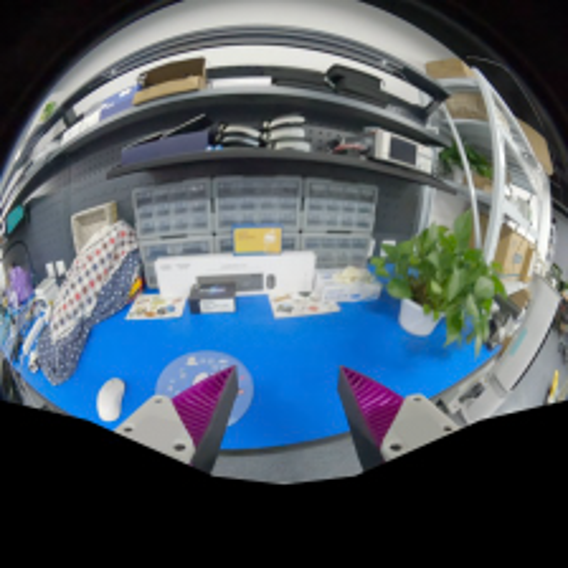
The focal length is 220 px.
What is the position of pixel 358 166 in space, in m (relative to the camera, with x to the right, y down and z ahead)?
(0.203, -0.321, 0.523)

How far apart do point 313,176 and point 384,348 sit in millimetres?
674

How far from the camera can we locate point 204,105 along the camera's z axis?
551 mm

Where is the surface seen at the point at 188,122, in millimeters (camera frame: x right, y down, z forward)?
(-265, -444, 447)

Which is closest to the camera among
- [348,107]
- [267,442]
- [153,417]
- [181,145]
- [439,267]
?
[153,417]

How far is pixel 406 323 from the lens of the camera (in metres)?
0.584

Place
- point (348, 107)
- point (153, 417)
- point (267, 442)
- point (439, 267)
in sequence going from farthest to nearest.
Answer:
1. point (348, 107)
2. point (439, 267)
3. point (267, 442)
4. point (153, 417)

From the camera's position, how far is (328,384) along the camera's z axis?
44.0cm

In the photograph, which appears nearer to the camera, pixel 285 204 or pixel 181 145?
pixel 181 145

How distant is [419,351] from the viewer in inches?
20.36

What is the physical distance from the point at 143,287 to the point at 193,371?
49.0 centimetres

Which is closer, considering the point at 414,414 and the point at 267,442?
the point at 414,414

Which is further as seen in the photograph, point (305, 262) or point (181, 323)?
point (305, 262)

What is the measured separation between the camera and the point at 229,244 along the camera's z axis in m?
0.718

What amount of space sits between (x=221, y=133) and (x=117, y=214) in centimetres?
58.6

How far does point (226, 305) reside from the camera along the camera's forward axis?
0.645 m

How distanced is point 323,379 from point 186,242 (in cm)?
59.1

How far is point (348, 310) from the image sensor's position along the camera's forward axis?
2.272ft

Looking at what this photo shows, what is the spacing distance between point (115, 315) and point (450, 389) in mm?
1038

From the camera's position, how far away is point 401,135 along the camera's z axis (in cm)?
72.0

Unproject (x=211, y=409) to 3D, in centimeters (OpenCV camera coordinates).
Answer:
(-3.7, 6.4, 9.5)

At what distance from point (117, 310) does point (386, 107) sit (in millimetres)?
1336

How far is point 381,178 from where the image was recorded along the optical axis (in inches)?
33.13
